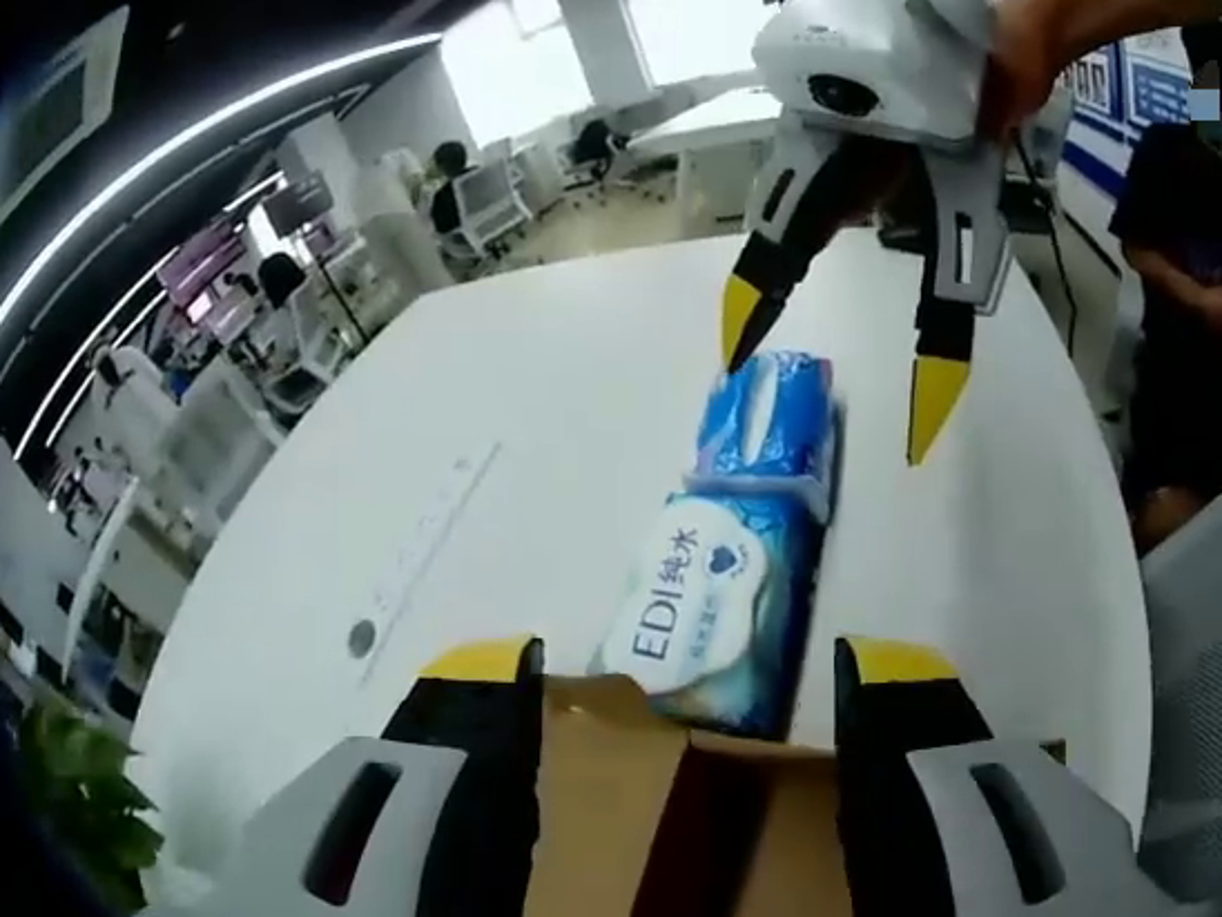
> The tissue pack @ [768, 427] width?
3.7 inches.
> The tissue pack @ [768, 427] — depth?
11.8 inches.
